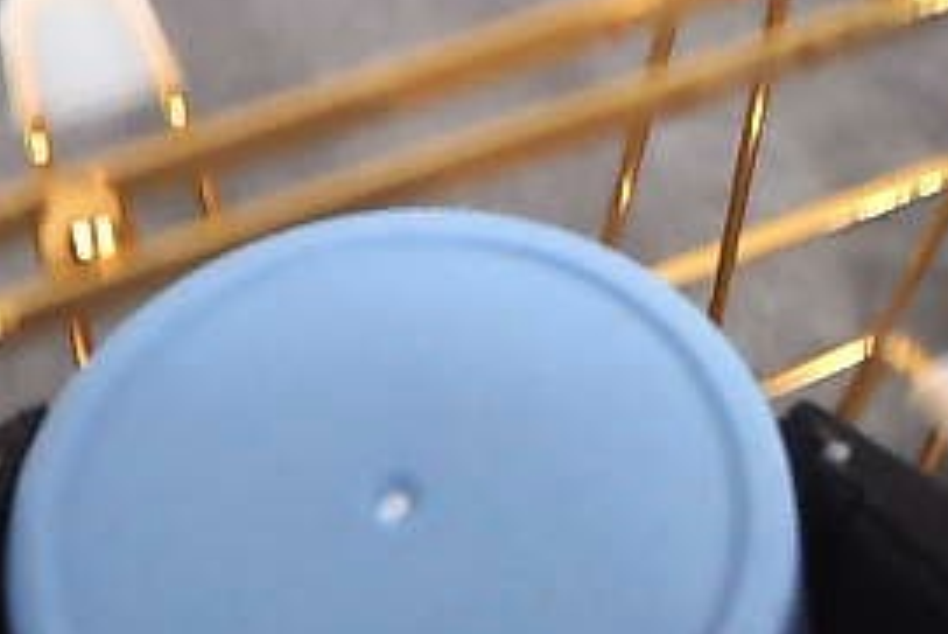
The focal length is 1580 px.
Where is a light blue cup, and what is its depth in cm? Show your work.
Pixel: (407, 544)
Opposite edges: (13, 619), (799, 586)
Apparent size = sqrt((799 - 13)^2 + (619 - 586)^2) = 787 px
True size ≈ 5.0 cm
Depth = focal length * true size / apparent size = 1580 * 5.0 / 787 = 10.0 cm
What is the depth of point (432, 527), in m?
0.104
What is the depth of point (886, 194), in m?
0.371
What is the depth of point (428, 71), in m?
0.166
